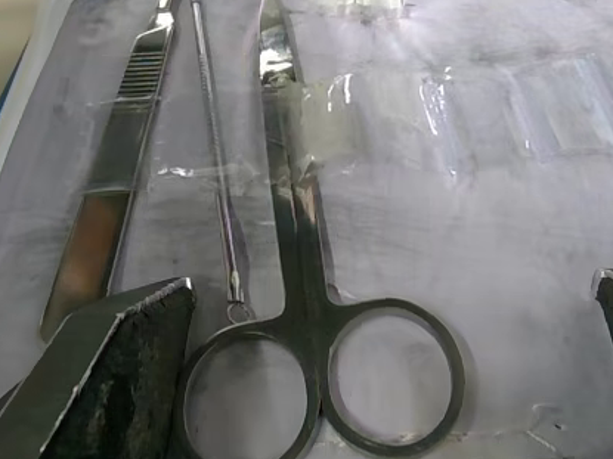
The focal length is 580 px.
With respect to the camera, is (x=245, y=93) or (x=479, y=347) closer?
(x=479, y=347)

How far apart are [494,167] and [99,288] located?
0.079m

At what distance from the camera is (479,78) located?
0.136 m

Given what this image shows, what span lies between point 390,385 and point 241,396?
0.077 ft

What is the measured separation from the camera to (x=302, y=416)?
0.287ft

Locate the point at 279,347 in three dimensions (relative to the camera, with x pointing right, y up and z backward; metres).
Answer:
(-0.004, -0.020, -0.095)

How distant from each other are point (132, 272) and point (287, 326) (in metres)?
0.031

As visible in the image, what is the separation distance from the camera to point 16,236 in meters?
0.112

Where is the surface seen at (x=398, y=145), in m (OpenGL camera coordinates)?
(0.020, 0.018, -0.124)

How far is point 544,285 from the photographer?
9.9 centimetres

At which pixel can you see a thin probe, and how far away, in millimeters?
[214,177], 121 millimeters

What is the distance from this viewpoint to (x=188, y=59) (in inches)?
5.82

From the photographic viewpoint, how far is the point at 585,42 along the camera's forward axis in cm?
14.2

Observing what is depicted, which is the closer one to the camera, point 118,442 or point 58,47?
point 118,442

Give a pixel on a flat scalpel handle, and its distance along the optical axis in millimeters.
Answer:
[120,163], 124 millimeters

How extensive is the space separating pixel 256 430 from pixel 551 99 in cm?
9.7

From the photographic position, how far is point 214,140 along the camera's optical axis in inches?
5.06

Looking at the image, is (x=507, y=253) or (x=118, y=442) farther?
(x=507, y=253)

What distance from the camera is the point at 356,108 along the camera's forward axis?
0.435 ft
